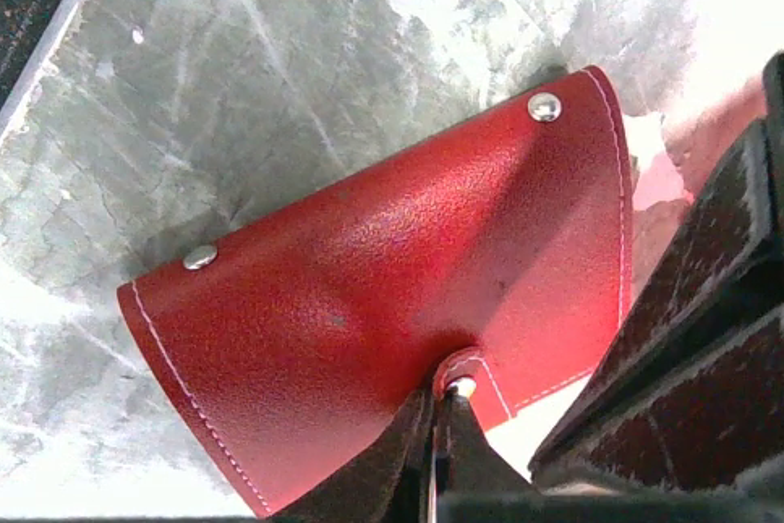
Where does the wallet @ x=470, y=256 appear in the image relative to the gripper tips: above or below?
Above.

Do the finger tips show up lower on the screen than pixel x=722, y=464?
No.

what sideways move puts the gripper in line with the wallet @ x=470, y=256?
Right 0.5 cm.

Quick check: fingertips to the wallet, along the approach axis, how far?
1.7 cm.

